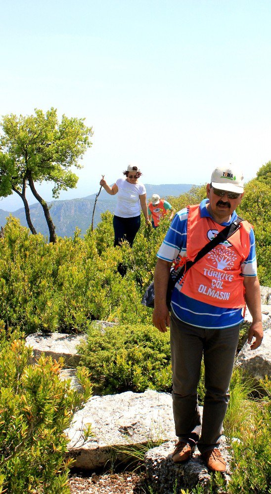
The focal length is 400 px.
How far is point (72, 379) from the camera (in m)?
3.87
